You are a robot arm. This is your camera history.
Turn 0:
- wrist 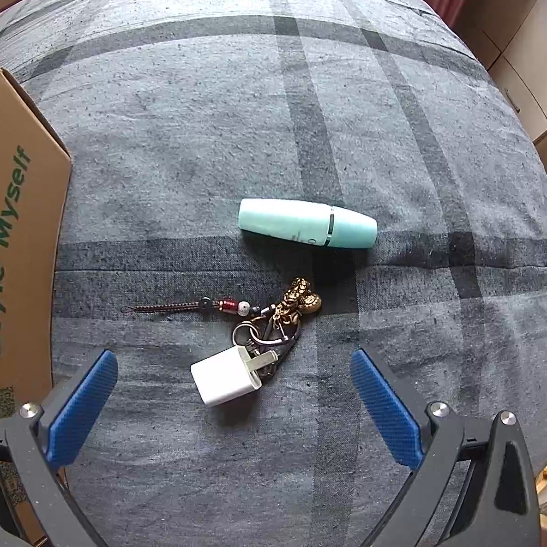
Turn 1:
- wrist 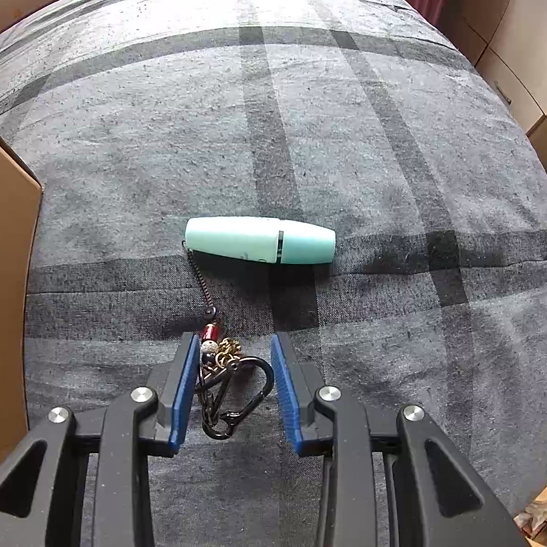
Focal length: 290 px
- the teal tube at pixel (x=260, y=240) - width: 26 millimeters
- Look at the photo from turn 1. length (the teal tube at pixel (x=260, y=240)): 89 millimeters
